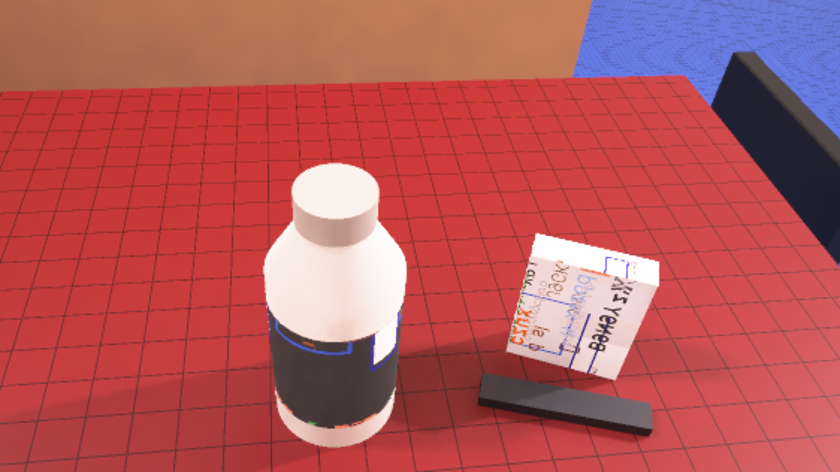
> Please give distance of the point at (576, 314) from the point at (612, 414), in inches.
1.9in
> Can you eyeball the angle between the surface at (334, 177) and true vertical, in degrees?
90 deg
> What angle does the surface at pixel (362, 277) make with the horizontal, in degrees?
60 deg
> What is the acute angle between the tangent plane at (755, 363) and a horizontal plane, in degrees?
0 deg
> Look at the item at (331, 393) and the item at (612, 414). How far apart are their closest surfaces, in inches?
1.5in
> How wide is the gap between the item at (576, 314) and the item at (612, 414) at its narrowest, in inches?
0.5in
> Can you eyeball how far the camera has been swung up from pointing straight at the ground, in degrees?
47 deg
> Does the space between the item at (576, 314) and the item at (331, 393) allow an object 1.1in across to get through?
yes
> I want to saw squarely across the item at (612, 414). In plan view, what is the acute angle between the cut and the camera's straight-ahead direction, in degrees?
9 deg
